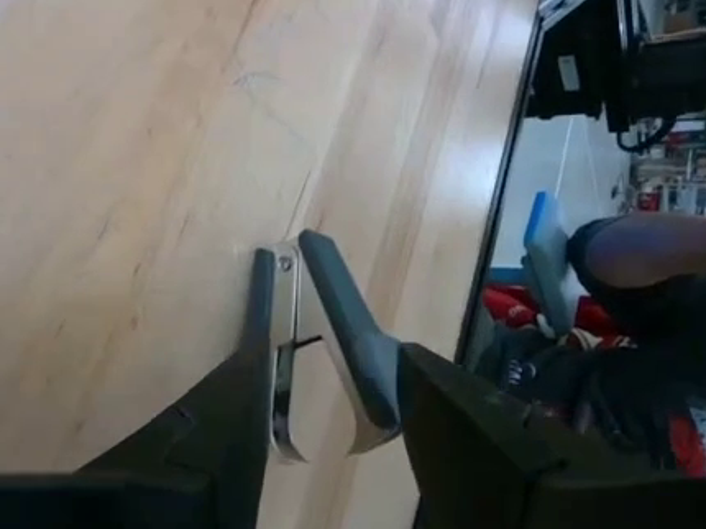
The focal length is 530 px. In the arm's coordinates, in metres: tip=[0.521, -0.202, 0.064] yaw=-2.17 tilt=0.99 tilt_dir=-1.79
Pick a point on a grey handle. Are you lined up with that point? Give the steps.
Grey handle: at (357, 357)
Going straight down, the gripper lands at: (336, 362)
Error right in the picture ≈ -0.003 m
Error up in the picture ≈ 0.002 m
Picture right, in the arm's axes = (cos(yaw), sin(yaw)) = (cos(-2.17), sin(-2.17)) = (-0.564, -0.826)
Picture up, in the arm's axes = (-sin(yaw), cos(yaw)) = (0.826, -0.564)
Move = error right · picture right + error up · picture up = -0.003 · (-0.564, -0.826) + 0.002 · (0.826, -0.564) = (0.003, 0.001) m
New position = tip + move = (0.521, -0.202) + (0.003, 0.001) = (0.524, -0.201) m
Length of the move = √(0.003² + 0.001²) = 0.003 m
Lined up (within 0.02 m)? 0.003 < 0.02, so yes
